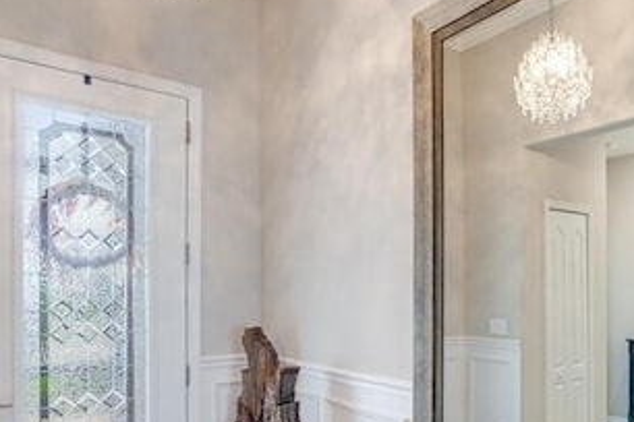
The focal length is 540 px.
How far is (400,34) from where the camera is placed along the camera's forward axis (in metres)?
2.28

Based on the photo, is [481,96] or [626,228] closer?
[626,228]

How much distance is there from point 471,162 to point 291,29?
154 cm

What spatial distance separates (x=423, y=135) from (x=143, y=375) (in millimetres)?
1837

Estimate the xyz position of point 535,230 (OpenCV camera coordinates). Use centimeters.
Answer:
(72, 7, 168)

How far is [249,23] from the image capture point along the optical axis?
3364mm

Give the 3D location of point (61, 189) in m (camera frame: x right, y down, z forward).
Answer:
(-1.14, -0.07, 2.72)

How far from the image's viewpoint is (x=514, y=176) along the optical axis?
69.6 inches

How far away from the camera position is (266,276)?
3.11 metres

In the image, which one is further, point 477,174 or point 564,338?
point 477,174

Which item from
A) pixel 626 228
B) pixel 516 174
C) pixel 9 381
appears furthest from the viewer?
pixel 9 381

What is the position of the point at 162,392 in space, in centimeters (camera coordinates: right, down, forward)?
(-77, 94, 278)

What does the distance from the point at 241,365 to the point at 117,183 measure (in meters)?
1.13

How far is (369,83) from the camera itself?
2.42 m

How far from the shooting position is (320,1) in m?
2.85

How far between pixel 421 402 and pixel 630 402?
2.56 ft

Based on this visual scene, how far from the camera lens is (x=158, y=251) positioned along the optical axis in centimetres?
288

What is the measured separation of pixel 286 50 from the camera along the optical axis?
3097 mm

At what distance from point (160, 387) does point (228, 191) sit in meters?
1.11

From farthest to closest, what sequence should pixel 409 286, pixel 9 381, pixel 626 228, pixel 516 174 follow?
1. pixel 9 381
2. pixel 409 286
3. pixel 516 174
4. pixel 626 228

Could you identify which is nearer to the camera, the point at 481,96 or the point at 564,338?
the point at 564,338

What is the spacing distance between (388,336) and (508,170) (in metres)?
0.84

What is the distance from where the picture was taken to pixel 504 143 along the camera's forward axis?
71.6 inches
